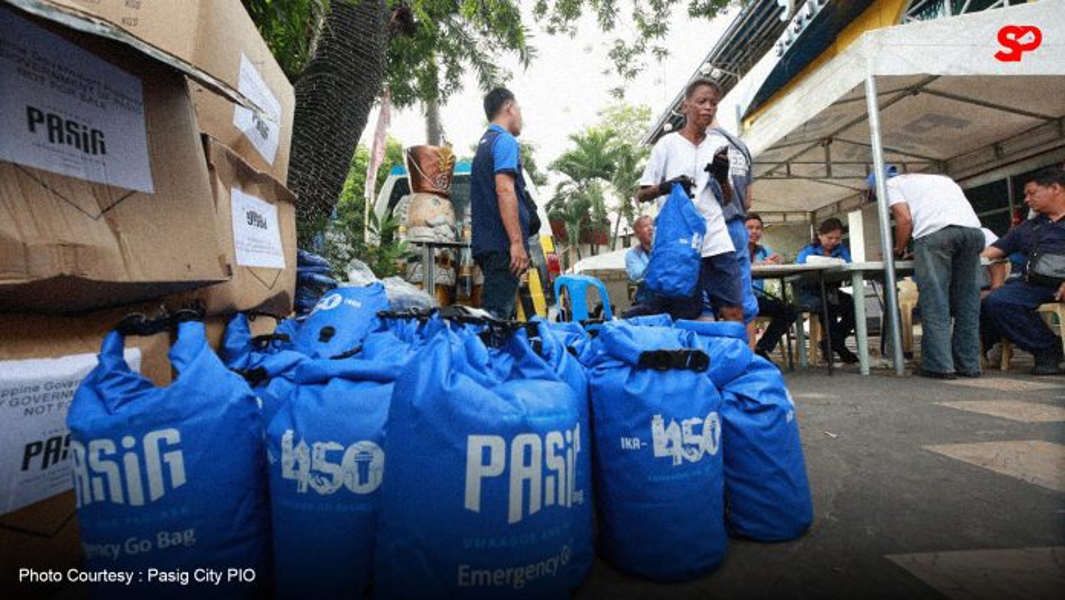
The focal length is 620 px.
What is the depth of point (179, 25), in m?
1.337
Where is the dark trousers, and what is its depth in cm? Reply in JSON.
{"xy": [1019, 317], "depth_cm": 341.6}
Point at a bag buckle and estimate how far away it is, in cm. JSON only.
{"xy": [674, 360], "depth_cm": 123.1}
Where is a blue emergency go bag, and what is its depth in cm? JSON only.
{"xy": [172, 472], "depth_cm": 104.4}
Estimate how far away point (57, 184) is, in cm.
114.0
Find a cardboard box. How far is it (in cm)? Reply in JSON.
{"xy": [250, 238], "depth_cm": 166.8}
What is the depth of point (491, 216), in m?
2.316
